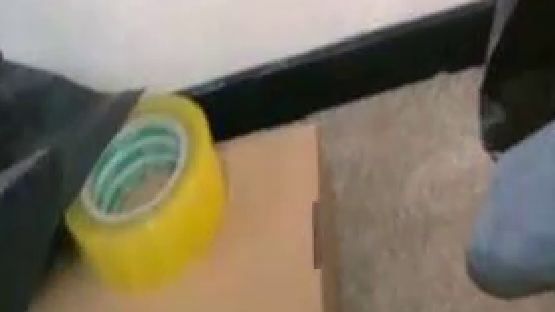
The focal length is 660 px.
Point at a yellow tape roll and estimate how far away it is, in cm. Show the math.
Location: (144, 217)
Endpoints: (99, 158), (214, 235)
Apparent span = √((214 − 99)² + (235 − 158)²) = 138 px
Actual span ≈ 10.1 cm
Depth = focal length × actual span ÷ apparent span = 660 × 10.1 ÷ 138 = 48.3 cm
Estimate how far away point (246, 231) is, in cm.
48.4
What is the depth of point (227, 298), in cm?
45.3
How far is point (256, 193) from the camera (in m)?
0.502
